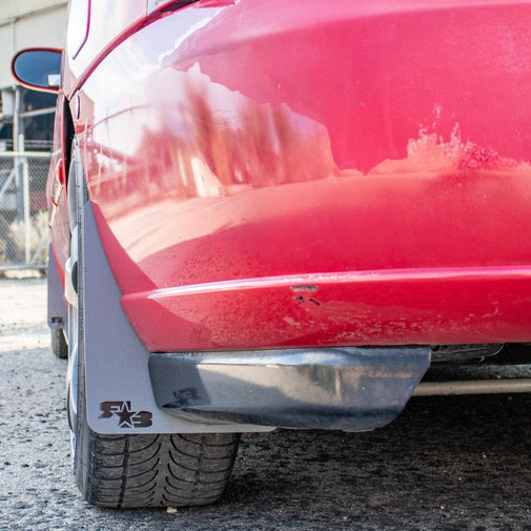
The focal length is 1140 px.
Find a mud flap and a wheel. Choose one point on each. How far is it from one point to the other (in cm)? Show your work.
Mud flap: pixel (120, 354), depth: about 125.0 cm
Wheel: pixel (138, 453), depth: about 133.2 cm
Offset in the image plane: about 12.3 cm
Depth offset = 133.2 - 125.0 = 8.2 cm
Distance = sqrt(offset in the image plane^2 + depth offset^2) = sqrt(12.3^2 + 8.2^2) = 14.8 cm
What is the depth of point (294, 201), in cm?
113.0
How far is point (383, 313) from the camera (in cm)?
113.5
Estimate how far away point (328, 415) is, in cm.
116.5
